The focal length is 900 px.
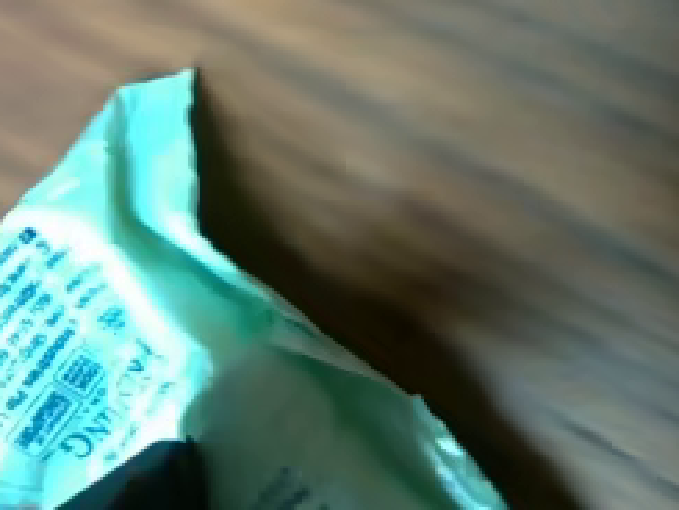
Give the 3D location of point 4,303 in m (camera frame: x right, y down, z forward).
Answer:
(-0.038, 0.005, 0.115)

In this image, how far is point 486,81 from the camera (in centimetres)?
9.3

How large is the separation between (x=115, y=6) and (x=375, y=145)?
0.115ft

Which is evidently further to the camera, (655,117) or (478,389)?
(478,389)

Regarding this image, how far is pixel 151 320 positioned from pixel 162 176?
0.02 meters

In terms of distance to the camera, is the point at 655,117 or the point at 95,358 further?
the point at 95,358

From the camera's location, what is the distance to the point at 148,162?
0.11m

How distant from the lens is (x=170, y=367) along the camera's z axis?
103 mm

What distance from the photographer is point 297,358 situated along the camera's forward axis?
0.344 feet

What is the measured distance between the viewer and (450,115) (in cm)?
9.6

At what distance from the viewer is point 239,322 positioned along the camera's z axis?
0.344 feet

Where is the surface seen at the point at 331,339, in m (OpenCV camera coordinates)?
(0.000, 0.010, 0.108)

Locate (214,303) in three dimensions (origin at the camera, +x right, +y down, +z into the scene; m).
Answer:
(-0.013, 0.005, 0.106)

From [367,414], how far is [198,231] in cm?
2.8

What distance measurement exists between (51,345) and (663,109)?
0.241 ft

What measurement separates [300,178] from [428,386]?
1.15 inches

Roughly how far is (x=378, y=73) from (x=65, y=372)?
0.161 feet

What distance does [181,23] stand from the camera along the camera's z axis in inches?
4.19

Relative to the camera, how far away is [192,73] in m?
0.11

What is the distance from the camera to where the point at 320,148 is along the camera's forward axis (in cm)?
10.5
